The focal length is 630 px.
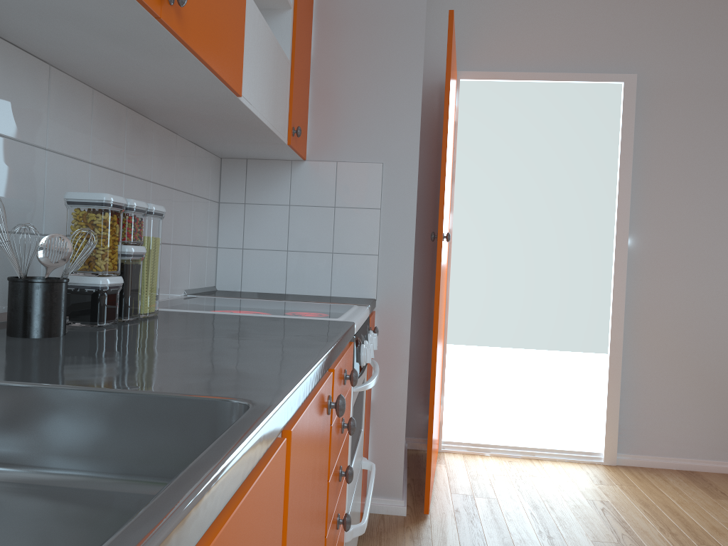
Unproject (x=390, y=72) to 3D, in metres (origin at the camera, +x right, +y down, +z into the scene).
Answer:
(0.18, -0.78, 2.54)

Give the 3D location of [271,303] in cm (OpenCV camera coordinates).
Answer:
(-24, 12, 206)

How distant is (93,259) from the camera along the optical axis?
1.22 meters

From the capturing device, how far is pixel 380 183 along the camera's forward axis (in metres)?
2.54

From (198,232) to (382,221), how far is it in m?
0.73

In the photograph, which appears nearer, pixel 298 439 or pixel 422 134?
pixel 298 439

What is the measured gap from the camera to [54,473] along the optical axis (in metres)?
0.70

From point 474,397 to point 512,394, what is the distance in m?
0.80

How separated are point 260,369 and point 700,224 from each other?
10.3ft

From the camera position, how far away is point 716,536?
247 centimetres

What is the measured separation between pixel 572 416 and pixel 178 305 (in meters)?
8.37

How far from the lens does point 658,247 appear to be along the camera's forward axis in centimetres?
332

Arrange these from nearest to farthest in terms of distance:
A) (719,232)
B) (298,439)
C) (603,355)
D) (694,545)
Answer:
(298,439) < (694,545) < (719,232) < (603,355)

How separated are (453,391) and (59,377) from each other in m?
10.1

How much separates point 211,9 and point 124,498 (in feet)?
3.35

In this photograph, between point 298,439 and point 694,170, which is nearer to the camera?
point 298,439

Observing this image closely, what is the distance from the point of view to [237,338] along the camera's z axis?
3.82ft

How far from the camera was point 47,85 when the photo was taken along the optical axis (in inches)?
53.8

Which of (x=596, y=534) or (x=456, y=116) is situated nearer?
(x=596, y=534)

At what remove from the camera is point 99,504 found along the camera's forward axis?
2.15 ft

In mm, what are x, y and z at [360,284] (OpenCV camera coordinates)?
(61, 76, 2553)

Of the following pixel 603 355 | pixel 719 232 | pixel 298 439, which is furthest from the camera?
pixel 603 355

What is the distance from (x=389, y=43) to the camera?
254cm
